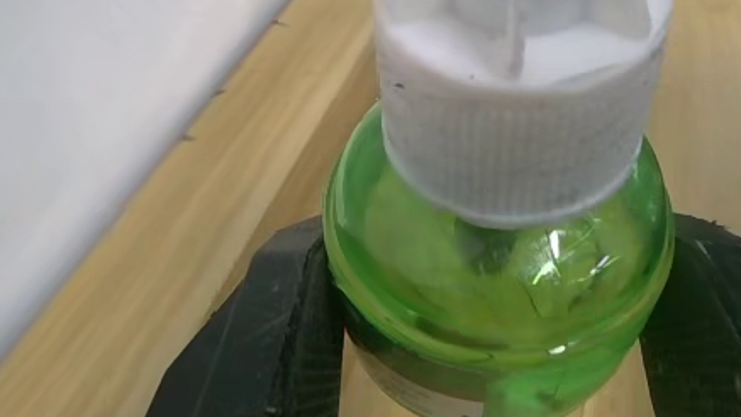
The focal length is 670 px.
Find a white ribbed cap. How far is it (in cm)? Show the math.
Pixel: (487, 29)
Endpoints: (375, 1), (670, 1)
Size in pixels = 670 - 375 = 295 px
Real size: about 2.6 cm
Depth = focal length * real size / size in pixels = 670 * 2.6 / 295 = 5.9 cm
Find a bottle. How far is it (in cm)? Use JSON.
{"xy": [497, 219], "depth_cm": 6.2}
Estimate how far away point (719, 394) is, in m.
0.067
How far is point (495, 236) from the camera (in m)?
0.065
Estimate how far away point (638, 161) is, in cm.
7.4
